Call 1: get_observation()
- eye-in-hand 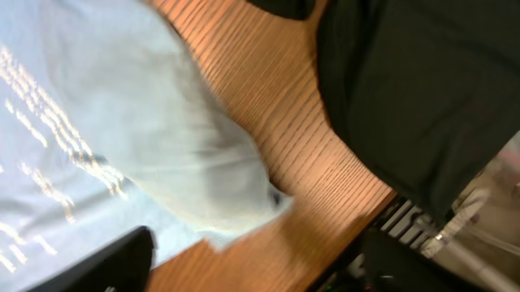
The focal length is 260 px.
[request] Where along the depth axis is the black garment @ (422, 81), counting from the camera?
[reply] Roughly 11.4 inches
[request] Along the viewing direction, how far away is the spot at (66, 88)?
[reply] Roughly 10.4 inches
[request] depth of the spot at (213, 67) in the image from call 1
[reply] Roughly 10.7 inches
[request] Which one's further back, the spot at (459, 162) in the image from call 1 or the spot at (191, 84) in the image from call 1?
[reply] The spot at (459, 162) in the image from call 1
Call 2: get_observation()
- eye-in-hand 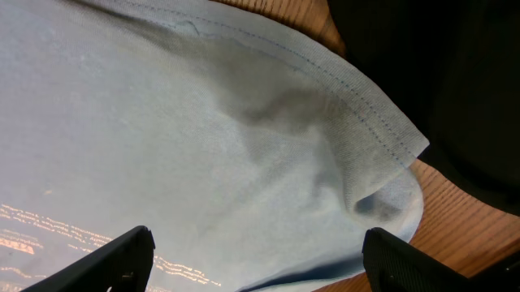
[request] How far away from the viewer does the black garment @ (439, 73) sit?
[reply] Roughly 4.5 inches
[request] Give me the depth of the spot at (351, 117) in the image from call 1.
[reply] Roughly 11.4 inches
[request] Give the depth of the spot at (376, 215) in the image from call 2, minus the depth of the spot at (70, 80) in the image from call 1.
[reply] -3.4 inches
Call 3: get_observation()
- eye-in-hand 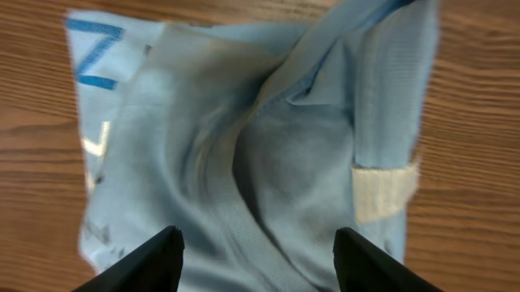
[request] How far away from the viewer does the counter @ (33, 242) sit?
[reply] Roughly 8.8 inches
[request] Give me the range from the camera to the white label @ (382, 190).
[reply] Roughly 6.5 inches
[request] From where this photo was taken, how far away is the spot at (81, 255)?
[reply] Roughly 8.8 inches
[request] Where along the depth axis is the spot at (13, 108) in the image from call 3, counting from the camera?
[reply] Roughly 7.2 inches
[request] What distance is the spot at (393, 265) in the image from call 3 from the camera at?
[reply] Roughly 2.5 inches
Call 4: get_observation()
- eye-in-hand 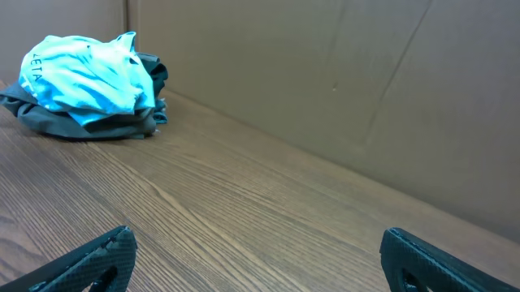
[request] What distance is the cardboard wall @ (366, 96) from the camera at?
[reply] Roughly 21.9 inches
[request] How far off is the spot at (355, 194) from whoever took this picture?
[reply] Roughly 20.7 inches
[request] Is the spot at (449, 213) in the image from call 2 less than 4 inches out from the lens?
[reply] No
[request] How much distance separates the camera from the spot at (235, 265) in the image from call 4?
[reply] Roughly 12.3 inches
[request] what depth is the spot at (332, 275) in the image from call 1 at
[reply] Roughly 13.3 inches
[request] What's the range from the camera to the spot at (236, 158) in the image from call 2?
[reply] Roughly 6.8 inches
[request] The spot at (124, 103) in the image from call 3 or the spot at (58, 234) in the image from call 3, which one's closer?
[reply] The spot at (124, 103) in the image from call 3
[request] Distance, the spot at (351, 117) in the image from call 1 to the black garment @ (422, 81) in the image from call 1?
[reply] Roughly 3.5 inches
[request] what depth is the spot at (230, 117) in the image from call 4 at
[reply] Roughly 30.5 inches
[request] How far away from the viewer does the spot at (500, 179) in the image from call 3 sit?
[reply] Roughly 6.4 inches
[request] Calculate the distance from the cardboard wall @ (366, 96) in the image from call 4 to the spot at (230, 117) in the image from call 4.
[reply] Roughly 14.9 inches
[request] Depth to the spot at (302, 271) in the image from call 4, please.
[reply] Roughly 12.8 inches
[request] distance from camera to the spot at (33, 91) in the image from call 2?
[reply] Roughly 6.7 inches
